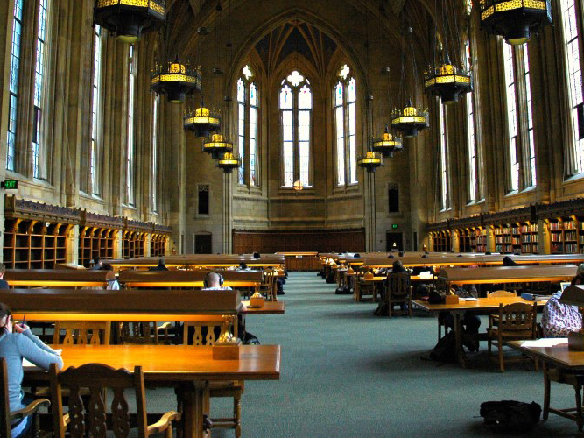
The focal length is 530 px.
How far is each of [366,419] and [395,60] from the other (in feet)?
88.7

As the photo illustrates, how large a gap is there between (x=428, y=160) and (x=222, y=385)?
83.5 feet

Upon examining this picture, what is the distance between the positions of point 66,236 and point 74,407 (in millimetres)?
12464

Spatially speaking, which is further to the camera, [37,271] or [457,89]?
[457,89]

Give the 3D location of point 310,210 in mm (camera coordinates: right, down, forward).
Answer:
(1106, -496, 31528)

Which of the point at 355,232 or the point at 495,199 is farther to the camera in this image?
the point at 355,232

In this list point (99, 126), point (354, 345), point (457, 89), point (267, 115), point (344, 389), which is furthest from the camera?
point (267, 115)

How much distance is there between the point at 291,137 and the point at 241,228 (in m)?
6.52

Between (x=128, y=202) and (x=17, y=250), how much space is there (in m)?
9.44

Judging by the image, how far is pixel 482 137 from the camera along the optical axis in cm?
1995

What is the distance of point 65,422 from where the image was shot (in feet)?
9.17

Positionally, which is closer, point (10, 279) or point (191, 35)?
point (10, 279)

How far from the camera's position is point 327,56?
3195cm

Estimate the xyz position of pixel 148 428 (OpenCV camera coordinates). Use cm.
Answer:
(-67, 98, 250)

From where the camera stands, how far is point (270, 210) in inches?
1237

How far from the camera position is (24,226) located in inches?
467

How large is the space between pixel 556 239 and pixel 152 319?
13083 mm

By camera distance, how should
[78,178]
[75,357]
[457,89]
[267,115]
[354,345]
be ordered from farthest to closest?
[267,115] > [78,178] > [457,89] > [354,345] > [75,357]

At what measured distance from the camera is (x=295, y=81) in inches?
1280

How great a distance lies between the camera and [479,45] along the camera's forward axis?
64.8ft

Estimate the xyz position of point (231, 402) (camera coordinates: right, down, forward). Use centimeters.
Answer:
(-54, 164, 475)

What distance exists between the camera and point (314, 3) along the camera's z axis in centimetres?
2898

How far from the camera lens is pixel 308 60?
106 feet
